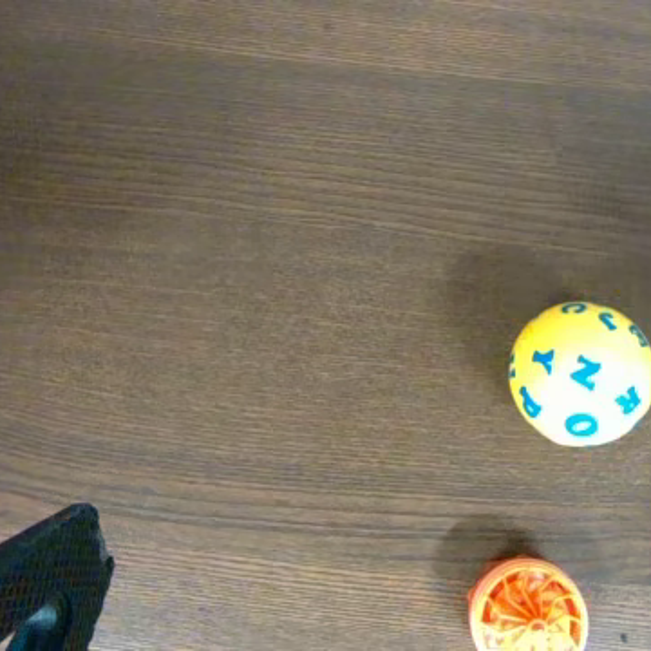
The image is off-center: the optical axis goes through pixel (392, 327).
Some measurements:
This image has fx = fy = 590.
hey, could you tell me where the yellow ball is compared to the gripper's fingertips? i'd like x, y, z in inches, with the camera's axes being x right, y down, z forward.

(3.2, -0.5, 5.9)

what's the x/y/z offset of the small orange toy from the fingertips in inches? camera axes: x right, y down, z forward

(2.4, 3.5, 6.4)

